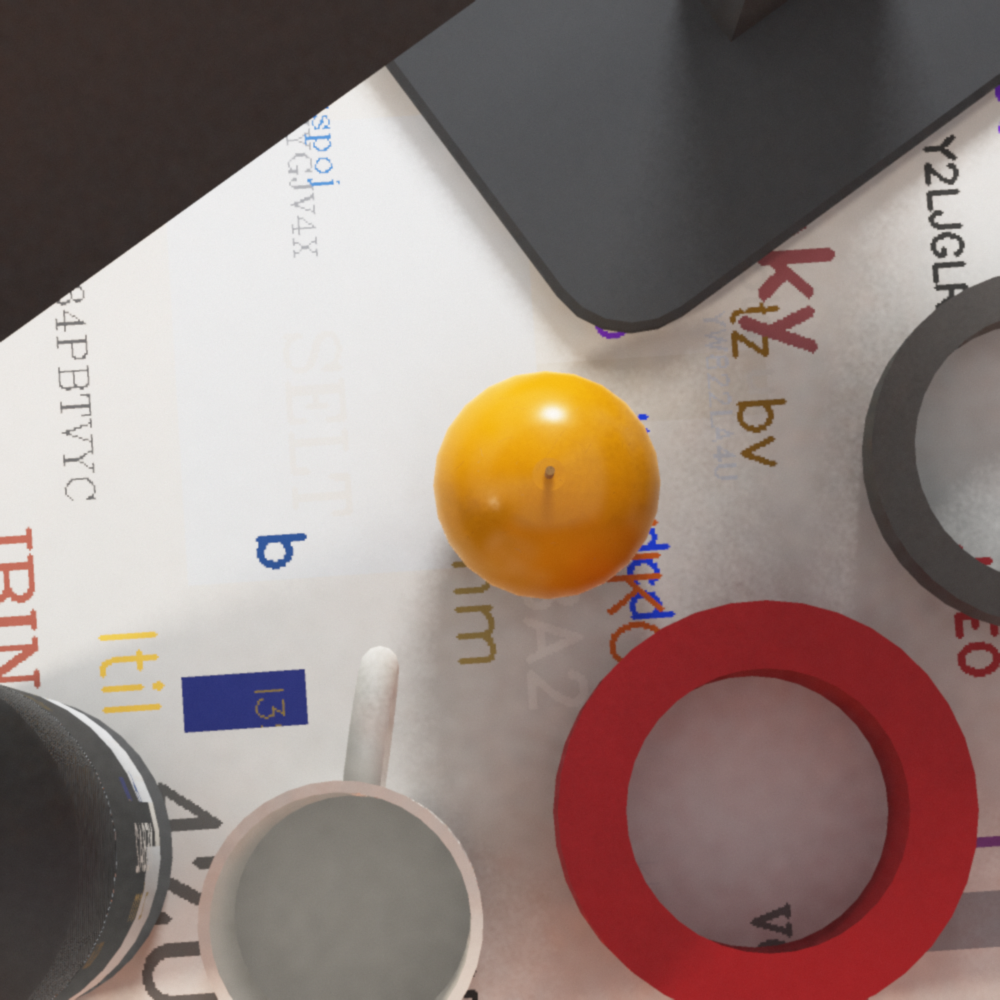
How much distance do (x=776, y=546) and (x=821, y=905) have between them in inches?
4.01

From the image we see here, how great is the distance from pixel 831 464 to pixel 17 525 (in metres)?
0.231

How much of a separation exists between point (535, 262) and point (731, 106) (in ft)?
0.234

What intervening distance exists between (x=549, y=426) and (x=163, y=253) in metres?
0.134

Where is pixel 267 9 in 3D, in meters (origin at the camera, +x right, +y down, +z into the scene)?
(-0.048, -0.102, 0.706)

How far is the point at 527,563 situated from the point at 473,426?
0.131 feet

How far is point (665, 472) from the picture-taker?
96.5 cm

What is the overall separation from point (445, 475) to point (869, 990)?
0.179 meters

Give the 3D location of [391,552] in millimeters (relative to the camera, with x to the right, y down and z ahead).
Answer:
(-31, 15, 962)

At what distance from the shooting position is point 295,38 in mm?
745

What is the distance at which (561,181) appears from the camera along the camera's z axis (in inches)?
37.89

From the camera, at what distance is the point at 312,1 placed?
725 millimetres

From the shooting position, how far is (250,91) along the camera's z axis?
29.98 inches

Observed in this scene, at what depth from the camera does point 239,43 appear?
71.6cm

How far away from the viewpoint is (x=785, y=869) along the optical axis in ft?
3.132

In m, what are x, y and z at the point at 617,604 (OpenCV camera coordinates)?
(0.033, 0.030, 0.961)

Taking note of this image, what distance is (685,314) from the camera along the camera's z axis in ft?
3.173

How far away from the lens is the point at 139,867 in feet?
2.809
